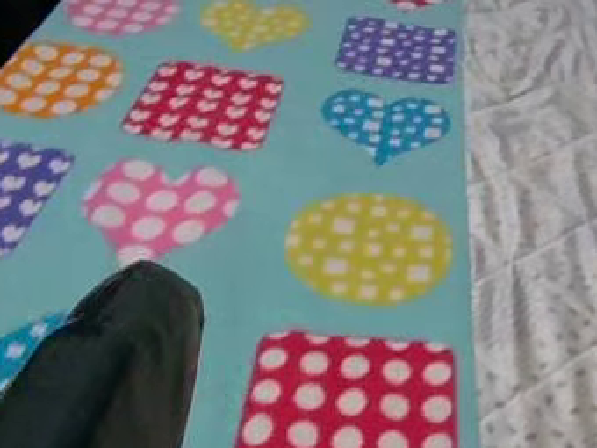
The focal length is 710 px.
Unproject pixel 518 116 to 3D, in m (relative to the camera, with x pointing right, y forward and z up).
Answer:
(0.230, 0.735, 0.111)

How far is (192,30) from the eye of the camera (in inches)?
32.64

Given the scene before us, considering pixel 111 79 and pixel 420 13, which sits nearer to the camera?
pixel 111 79

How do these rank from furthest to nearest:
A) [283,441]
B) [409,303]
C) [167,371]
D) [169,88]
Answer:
[169,88] → [409,303] → [283,441] → [167,371]

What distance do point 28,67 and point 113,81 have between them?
3.37 inches

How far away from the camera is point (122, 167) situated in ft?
2.088

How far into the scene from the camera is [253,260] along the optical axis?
21.75 inches

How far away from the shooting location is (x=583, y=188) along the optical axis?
64.2cm

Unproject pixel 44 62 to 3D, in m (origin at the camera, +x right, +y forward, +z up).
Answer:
(-0.254, 0.761, 0.162)

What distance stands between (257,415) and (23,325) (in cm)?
17.5

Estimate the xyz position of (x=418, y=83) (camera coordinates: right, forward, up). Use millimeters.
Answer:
(131, 774, 151)

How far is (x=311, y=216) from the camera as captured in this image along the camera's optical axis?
23.47 inches

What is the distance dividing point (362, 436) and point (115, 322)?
0.376 meters

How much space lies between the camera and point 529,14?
3.036 ft

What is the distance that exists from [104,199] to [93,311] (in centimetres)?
54.0

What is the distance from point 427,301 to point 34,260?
0.292 m

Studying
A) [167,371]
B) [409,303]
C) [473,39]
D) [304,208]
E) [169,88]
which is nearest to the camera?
[167,371]

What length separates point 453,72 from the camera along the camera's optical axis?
796 mm

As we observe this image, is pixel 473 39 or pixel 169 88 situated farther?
pixel 473 39

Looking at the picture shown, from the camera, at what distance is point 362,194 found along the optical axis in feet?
2.040

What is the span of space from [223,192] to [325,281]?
134 millimetres

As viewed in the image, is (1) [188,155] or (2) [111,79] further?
(2) [111,79]

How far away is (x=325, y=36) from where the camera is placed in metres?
0.842
